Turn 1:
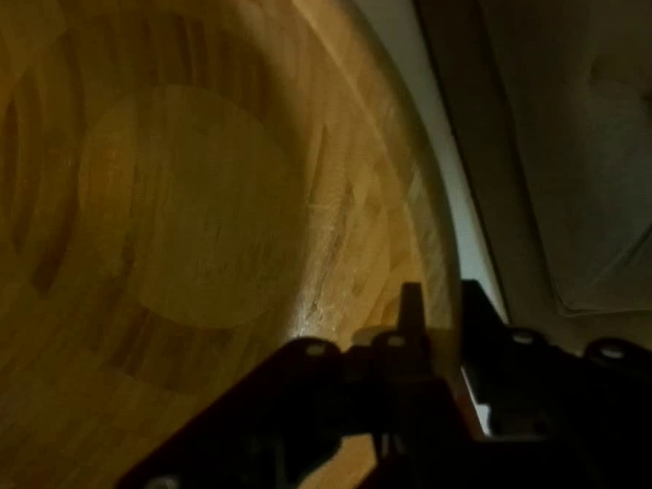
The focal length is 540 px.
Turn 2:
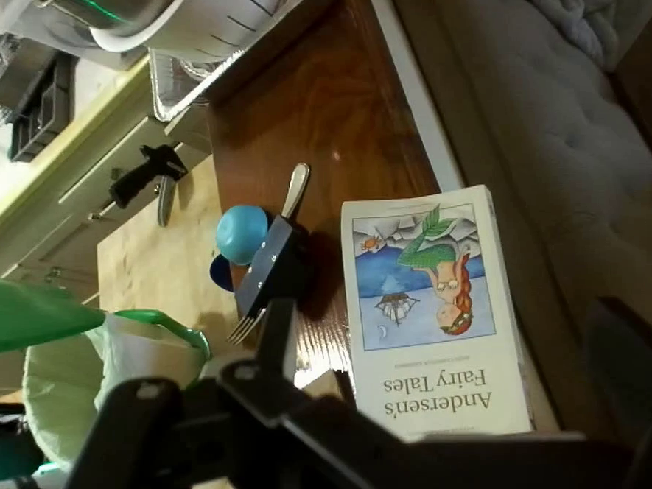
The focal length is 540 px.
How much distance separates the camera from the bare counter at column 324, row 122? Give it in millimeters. 628 mm
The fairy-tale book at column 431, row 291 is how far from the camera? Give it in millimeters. 442 mm
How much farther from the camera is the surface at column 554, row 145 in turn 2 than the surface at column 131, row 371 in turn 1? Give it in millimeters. 615 mm
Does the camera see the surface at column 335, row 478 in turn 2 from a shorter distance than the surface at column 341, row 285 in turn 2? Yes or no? yes
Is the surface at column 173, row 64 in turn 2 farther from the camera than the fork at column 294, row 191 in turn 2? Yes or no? yes
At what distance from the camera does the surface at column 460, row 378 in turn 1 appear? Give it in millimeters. 133 mm
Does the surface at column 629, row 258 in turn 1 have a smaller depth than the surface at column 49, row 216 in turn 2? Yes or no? yes
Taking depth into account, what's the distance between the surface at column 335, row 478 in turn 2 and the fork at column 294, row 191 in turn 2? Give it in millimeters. 547 mm
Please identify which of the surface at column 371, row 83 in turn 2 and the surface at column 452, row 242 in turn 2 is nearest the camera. the surface at column 452, row 242 in turn 2
